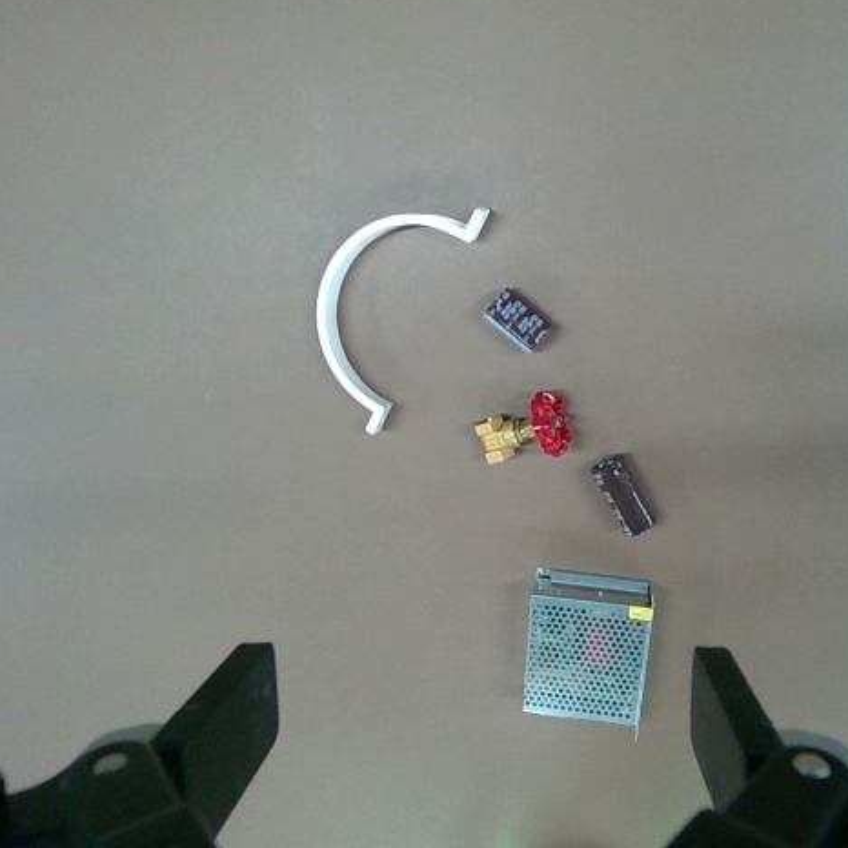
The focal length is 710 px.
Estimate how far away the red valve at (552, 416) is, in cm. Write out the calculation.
Real size: about 4.8 cm
Edges: (552, 393), (552, 455)
Apparent size = 455 - 393 = 62 px
Distance = focal length * real size / apparent size = 710 * 4.8 / 62 = 55.0 cm
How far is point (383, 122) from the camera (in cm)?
54.2
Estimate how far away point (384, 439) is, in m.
0.597
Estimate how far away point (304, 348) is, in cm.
58.7
